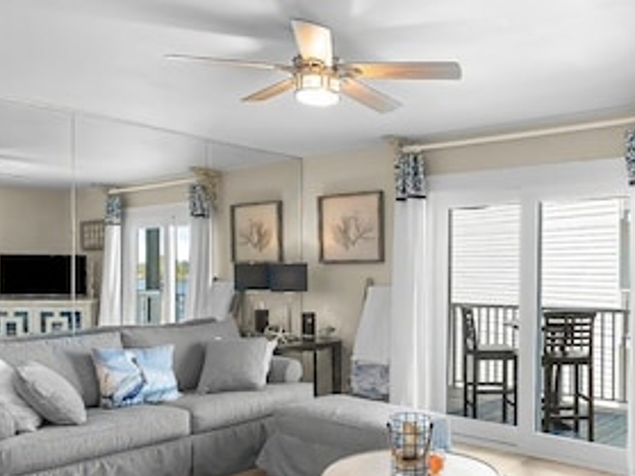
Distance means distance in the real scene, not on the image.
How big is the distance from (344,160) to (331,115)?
4.52 ft

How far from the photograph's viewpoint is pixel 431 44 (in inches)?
134

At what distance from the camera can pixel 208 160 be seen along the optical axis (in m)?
5.93

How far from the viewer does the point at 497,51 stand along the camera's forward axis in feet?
11.4

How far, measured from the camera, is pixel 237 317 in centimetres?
610

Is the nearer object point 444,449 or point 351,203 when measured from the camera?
point 444,449

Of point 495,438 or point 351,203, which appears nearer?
point 495,438

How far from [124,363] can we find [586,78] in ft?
10.1

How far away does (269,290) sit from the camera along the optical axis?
6.10 meters

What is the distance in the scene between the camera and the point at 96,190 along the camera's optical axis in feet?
17.3

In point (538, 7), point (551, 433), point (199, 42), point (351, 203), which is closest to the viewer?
point (538, 7)

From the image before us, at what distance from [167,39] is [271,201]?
117 inches

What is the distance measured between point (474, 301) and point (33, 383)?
302 centimetres

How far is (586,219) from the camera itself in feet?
15.6

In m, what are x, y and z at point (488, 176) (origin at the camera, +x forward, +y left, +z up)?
(5.24, -1.25, 0.44)

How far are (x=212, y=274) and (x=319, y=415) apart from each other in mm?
2124

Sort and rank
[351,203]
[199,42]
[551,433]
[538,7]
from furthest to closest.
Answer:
[351,203], [551,433], [199,42], [538,7]

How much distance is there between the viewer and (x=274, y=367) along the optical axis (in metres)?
5.13

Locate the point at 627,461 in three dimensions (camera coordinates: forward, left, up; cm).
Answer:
(432, -193, -139)

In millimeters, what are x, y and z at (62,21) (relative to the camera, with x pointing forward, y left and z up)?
(3309, 1049, 905)

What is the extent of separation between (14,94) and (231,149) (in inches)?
70.8

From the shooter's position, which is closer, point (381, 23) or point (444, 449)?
point (381, 23)

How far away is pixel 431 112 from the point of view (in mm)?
4768
